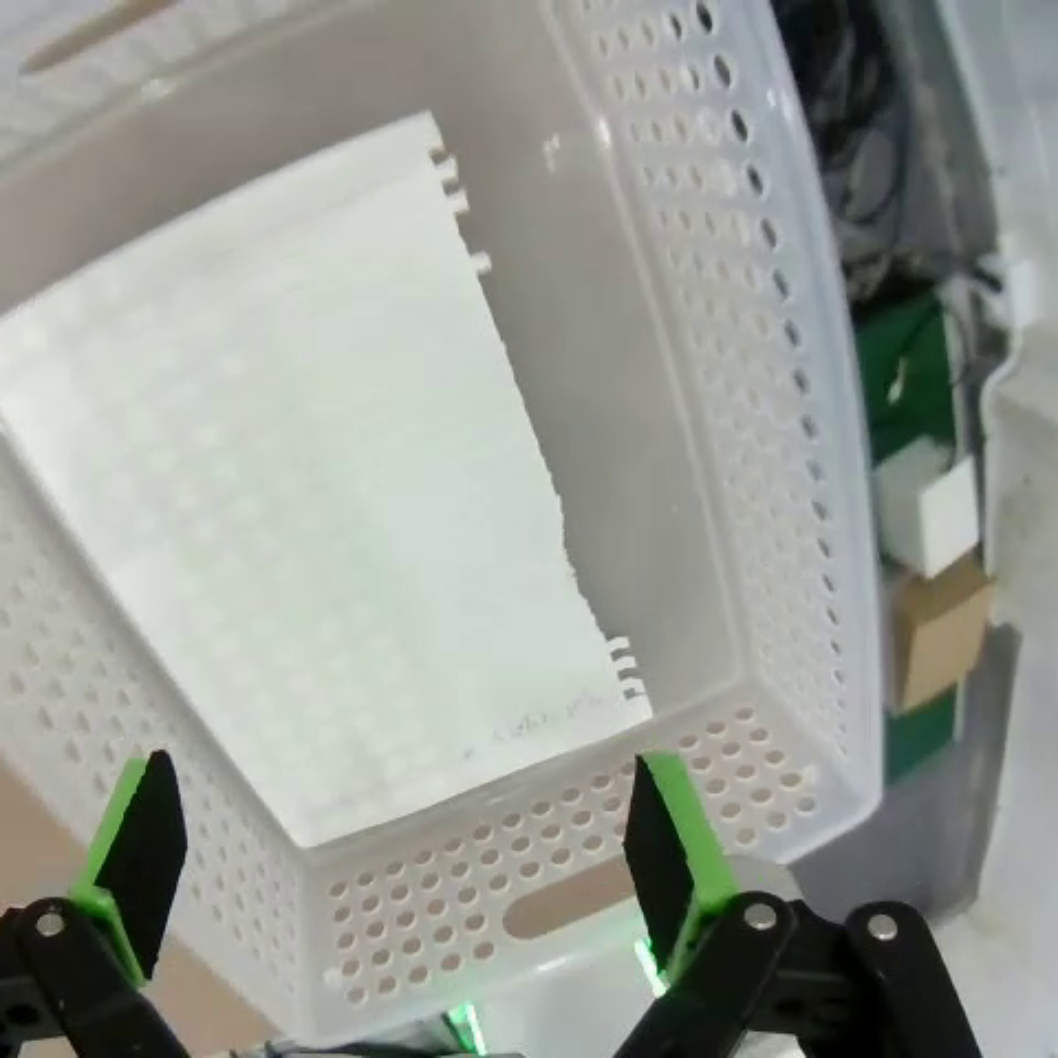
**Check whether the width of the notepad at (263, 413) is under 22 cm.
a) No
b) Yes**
b)

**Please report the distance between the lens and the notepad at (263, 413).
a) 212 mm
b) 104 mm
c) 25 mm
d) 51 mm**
a)

